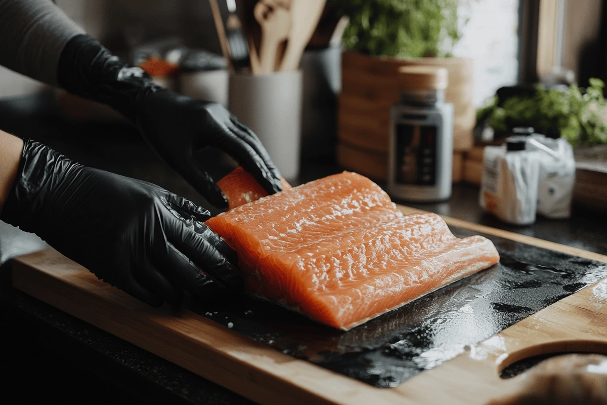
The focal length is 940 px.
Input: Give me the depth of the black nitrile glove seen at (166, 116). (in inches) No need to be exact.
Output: approx. 34 inches
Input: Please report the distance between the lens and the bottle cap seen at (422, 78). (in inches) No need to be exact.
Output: approx. 38 inches
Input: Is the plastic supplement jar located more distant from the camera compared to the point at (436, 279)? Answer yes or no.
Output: yes
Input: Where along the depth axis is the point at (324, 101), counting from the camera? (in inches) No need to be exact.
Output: approx. 48 inches
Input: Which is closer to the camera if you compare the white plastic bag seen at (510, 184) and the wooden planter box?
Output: the white plastic bag
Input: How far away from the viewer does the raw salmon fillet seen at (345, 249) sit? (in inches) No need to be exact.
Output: approx. 30 inches
